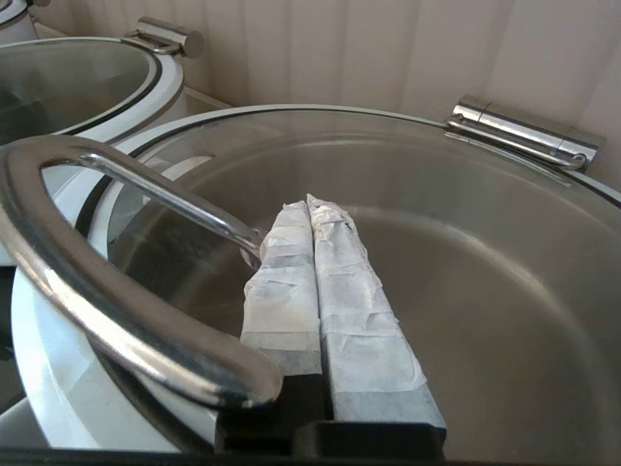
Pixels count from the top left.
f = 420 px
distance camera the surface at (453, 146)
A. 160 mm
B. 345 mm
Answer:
B. 345 mm
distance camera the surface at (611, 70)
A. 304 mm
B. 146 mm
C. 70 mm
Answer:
A. 304 mm
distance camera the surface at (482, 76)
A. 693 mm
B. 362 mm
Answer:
B. 362 mm
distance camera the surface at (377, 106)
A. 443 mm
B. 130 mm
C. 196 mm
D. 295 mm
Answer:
A. 443 mm
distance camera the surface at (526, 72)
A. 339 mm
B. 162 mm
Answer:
A. 339 mm
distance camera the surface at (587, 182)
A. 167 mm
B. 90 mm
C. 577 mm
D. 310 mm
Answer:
D. 310 mm
